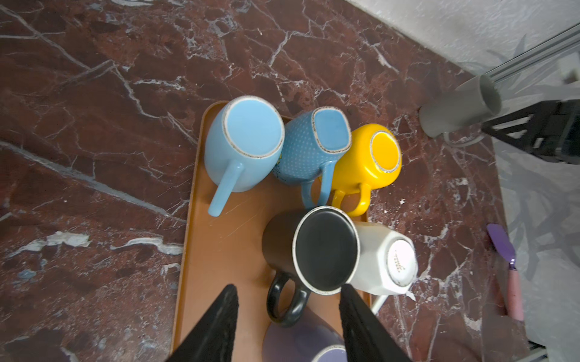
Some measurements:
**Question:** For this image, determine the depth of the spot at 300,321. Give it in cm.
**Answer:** 23.9 centimetres

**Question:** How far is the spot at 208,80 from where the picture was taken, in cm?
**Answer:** 28.5 centimetres

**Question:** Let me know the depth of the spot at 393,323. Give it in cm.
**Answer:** 34.1 centimetres

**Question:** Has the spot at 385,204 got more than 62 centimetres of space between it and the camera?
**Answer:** no

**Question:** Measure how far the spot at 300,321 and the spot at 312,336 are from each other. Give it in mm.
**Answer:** 30 millimetres

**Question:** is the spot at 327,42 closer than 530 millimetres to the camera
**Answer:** yes

